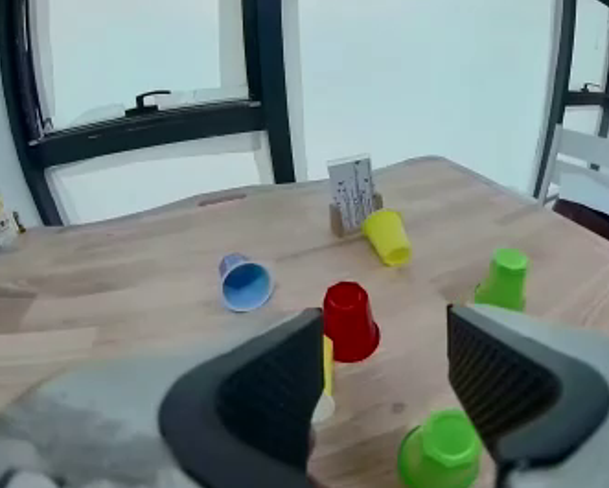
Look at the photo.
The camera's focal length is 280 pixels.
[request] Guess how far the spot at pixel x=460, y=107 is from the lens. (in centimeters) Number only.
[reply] 104.8
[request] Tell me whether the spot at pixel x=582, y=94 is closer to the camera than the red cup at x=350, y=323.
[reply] nope
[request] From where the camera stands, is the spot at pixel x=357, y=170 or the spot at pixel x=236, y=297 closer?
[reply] spot at pixel x=236, y=297
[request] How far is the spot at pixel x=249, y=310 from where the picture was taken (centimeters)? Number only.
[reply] 41.3
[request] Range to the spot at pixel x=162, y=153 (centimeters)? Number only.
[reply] 92.0
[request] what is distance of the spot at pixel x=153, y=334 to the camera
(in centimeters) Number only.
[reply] 39.7
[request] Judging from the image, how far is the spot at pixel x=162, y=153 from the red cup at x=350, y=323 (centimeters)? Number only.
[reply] 90.4
